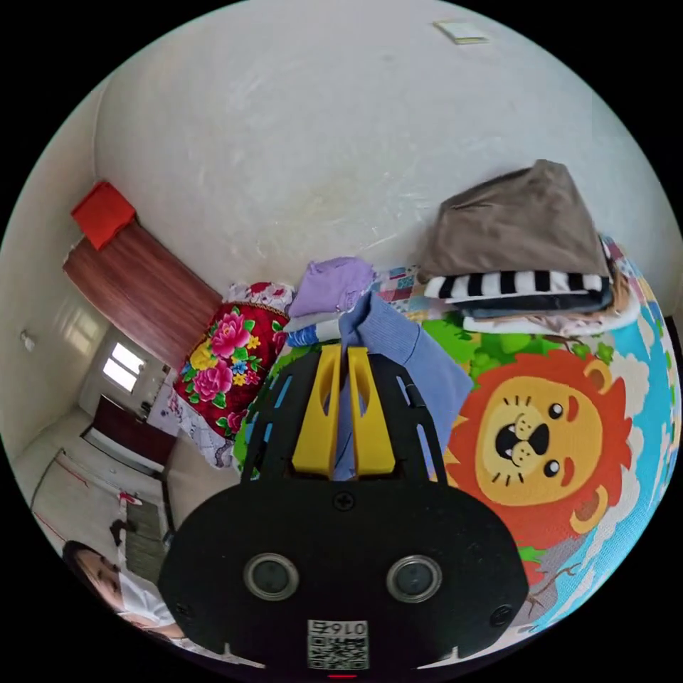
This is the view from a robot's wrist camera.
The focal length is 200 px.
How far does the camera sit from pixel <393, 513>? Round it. 0.04 metres
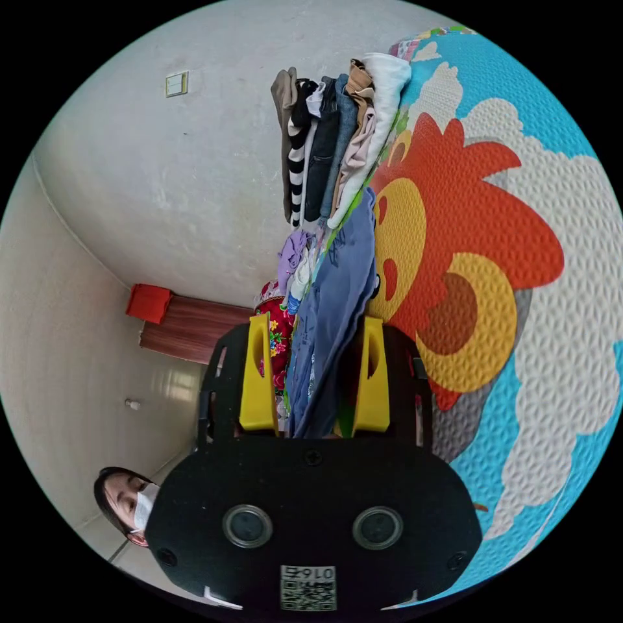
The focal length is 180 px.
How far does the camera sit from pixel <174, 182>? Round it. 0.63 metres
